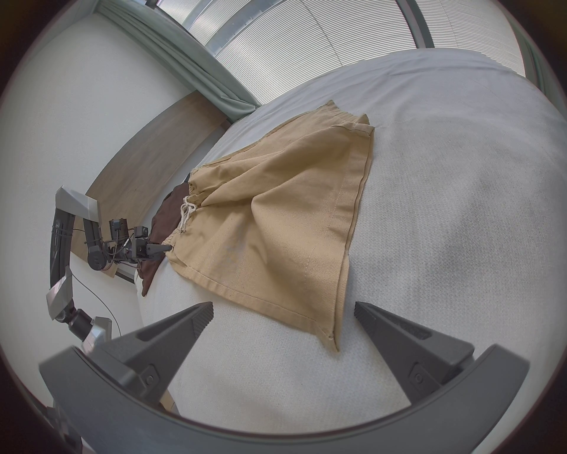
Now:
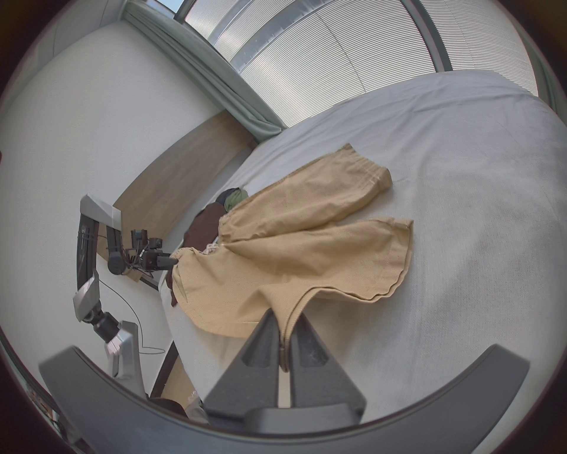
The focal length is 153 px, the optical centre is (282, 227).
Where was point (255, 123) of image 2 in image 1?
[227, 102]
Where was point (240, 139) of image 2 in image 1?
[212, 120]
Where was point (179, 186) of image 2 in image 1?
[149, 172]
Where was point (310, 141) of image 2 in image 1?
[281, 112]
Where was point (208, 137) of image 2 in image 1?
[178, 119]
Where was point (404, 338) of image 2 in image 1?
[396, 312]
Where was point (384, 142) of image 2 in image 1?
[357, 100]
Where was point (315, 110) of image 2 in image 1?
[291, 87]
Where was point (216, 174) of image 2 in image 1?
[188, 157]
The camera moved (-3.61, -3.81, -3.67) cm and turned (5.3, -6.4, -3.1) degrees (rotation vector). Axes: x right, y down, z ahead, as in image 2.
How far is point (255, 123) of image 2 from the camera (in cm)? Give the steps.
Same point in image 1: (227, 102)
Lens distortion: too large to triangulate
Depth by eye ≈ 113.9 cm
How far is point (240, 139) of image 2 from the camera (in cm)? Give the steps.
Same point in image 1: (212, 120)
Lens distortion: too large to triangulate
Depth by eye ≈ 124.8 cm
